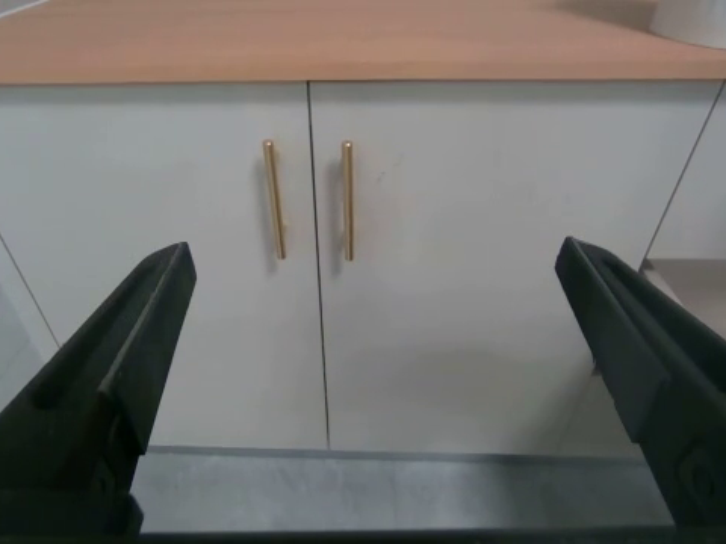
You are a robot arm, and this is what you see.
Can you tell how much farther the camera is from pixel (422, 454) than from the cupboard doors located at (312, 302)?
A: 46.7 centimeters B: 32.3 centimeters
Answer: B
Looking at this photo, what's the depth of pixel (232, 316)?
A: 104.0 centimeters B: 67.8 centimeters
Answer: B
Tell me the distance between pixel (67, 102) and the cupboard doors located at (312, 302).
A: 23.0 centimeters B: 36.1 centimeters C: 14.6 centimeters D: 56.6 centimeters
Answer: B
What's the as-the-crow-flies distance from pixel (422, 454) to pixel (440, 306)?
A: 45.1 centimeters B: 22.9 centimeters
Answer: A
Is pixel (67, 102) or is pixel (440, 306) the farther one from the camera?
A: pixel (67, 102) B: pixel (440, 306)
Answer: B
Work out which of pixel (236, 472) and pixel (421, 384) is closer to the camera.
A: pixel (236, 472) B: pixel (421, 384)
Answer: B
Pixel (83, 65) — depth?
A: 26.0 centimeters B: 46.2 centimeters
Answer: B
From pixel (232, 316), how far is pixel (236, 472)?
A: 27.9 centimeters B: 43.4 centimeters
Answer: B
